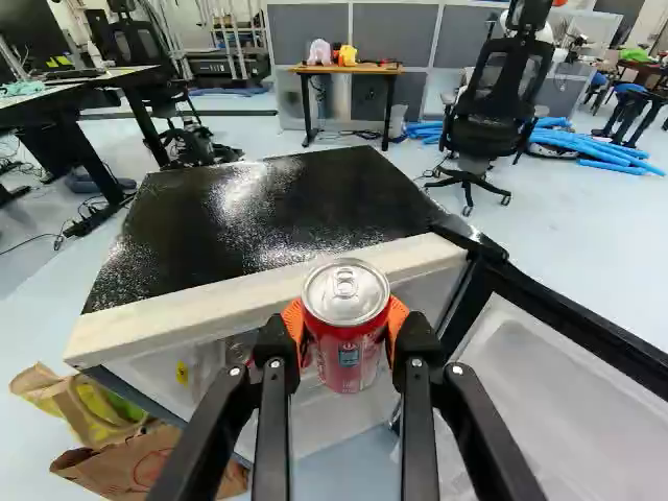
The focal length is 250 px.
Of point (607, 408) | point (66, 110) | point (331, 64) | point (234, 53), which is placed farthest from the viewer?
point (234, 53)

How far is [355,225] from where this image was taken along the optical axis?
1.178ft

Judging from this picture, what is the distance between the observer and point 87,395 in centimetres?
71.1

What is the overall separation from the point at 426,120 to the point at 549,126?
4.414 feet

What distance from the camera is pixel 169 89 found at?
7.266ft

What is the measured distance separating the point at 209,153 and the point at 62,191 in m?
1.34

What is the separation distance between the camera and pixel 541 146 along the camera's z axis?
2546 mm

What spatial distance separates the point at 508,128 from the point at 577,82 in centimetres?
197.3

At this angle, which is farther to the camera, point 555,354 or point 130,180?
point 130,180

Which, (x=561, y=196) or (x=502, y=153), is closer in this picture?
(x=502, y=153)

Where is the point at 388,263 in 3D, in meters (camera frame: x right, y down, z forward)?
(0.053, 0.004, 0.300)

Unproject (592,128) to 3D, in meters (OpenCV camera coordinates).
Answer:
(3.267, -1.734, 3.195)

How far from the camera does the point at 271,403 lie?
106 mm

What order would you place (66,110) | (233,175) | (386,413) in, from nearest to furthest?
(233,175)
(386,413)
(66,110)

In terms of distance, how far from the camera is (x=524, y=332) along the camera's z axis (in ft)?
0.95

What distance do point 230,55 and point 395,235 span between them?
559.8 centimetres

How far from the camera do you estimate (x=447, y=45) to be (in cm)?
249.1

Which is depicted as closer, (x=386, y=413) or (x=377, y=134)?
(x=386, y=413)

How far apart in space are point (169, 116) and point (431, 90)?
2775 mm

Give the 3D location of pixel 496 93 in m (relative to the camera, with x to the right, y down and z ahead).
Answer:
(0.879, -0.967, 1.428)

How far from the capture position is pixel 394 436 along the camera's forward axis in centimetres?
83.4

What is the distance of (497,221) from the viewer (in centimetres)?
175.7

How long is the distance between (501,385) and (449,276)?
0.512 feet
